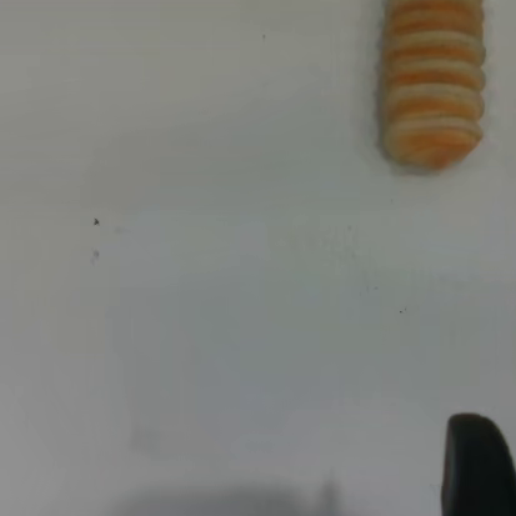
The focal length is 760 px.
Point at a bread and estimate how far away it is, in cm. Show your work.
Pixel: (435, 54)
Edge pixels: (382, 78), (484, 78)
Span in the image = 484 - 382 = 102 px
Actual span ≈ 6.2 cm
Depth = focal length · actual span / span in the image = 760 · 6.2 / 102 = 46.2 cm
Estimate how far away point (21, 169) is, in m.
0.47
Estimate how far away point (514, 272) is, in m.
0.48
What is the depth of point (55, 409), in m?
0.44
